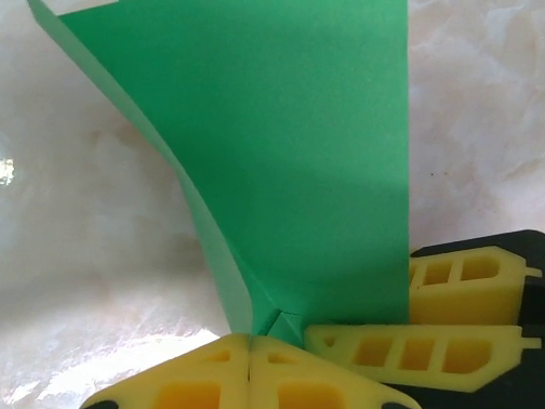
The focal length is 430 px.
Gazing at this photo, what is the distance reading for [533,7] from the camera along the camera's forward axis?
0.18 m

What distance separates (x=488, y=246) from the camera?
117 millimetres

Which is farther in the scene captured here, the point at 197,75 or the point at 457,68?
the point at 457,68

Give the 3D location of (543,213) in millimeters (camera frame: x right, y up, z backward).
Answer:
(122, -4, -198)

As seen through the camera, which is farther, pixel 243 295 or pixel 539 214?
pixel 539 214

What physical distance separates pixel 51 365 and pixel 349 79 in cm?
10.8

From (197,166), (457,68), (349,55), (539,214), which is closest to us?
(349,55)

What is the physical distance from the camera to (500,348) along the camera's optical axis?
8.4 cm

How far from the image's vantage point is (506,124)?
0.591 feet

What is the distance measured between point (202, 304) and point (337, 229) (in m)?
0.06

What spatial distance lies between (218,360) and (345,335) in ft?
0.13

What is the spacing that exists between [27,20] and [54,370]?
9.3 centimetres

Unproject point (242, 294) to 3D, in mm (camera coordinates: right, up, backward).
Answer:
(-8, -25, -119)

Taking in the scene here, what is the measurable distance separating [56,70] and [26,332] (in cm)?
7.0

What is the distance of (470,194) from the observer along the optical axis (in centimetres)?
17.7

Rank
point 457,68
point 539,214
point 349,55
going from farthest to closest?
point 539,214, point 457,68, point 349,55

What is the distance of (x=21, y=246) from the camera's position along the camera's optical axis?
4.20 inches

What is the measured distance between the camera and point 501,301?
0.342 feet

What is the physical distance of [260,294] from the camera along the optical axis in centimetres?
11.8

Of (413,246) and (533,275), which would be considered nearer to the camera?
(533,275)

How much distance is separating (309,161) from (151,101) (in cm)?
3.8

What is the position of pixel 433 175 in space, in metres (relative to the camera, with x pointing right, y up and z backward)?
(0.061, 0.011, -0.166)

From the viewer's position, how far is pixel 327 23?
0.243ft
